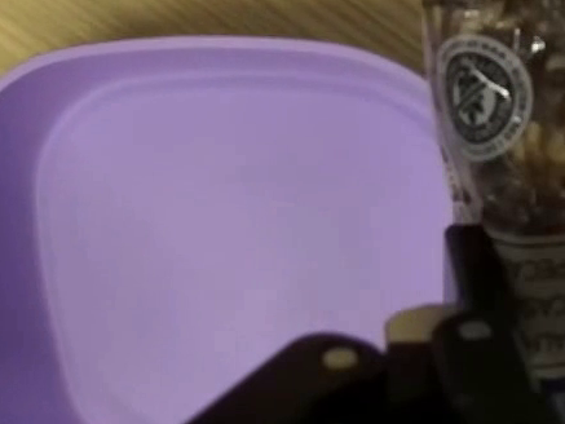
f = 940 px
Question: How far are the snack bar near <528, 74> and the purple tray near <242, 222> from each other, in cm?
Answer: Approximately 16.6 cm.

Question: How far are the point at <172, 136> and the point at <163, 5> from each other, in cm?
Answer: Approximately 4.0 cm.

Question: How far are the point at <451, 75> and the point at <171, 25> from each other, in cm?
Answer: Approximately 15.4 cm.

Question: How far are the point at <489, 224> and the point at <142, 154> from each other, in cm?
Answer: Approximately 16.9 cm.

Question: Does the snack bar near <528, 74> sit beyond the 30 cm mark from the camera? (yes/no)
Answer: No.

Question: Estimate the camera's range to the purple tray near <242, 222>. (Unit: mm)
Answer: Approximately 302 mm.

